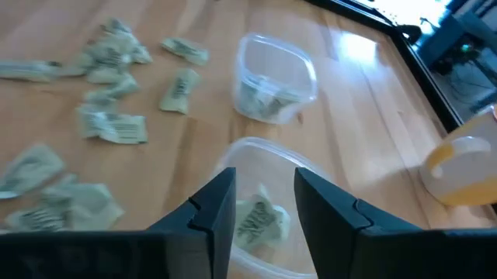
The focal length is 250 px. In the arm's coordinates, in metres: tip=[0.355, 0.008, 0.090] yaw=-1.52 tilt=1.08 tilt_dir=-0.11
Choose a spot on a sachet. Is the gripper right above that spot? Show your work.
Sachet: pixel (256, 219)
Where the gripper would land: (221, 249)
Gap right in the picture ≈ 0.022 m
Gap up in the picture ≈ 0.019 m
Picture right, in the arm's axes = (cos(yaw), sin(yaw)) = (cos(-1.52), sin(-1.52)) = (0.051, -0.999)
Picture up, in the arm's axes = (-sin(yaw), cos(yaw)) = (0.999, 0.051)
Move = gap right × picture right + gap up × picture up = 0.022 × (0.051, -0.999) + 0.019 × (0.999, 0.051) = (0.020, -0.021) m
Target = tip + move = (0.355, 0.008) + (0.020, -0.021) = (0.375, -0.013) m
Distance to move = √(0.020² + (-0.021)²) = 0.029 m
Lined up (within 0.02 m)? 0.029 ≥ 0.02, so no
